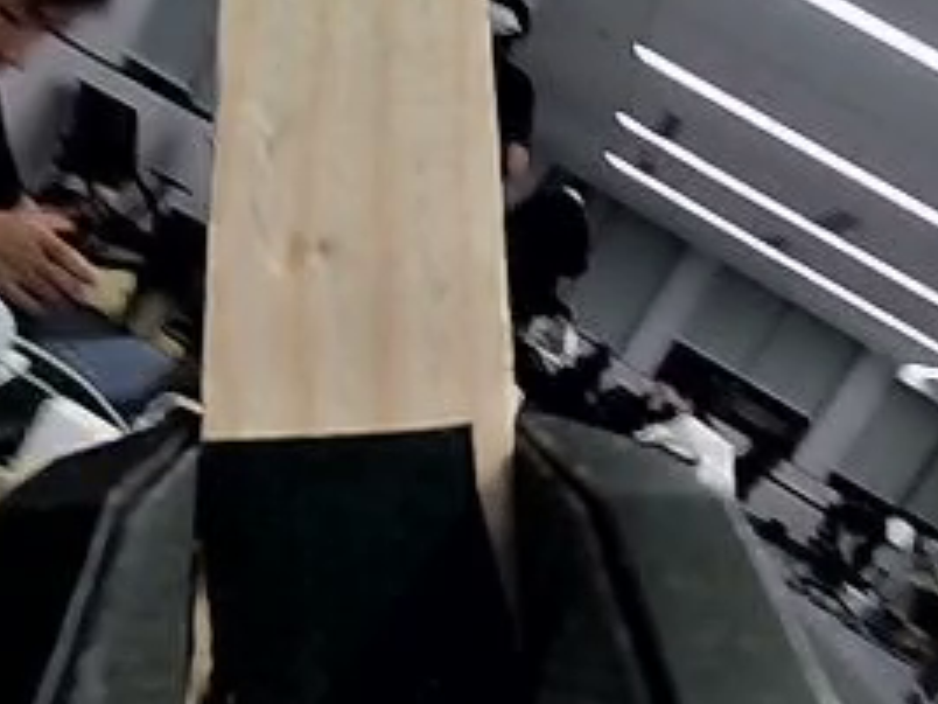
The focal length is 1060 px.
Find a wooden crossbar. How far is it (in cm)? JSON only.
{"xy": [355, 1], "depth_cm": 11.3}
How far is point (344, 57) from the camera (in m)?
0.111
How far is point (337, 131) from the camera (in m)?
0.108
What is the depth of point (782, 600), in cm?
6.5
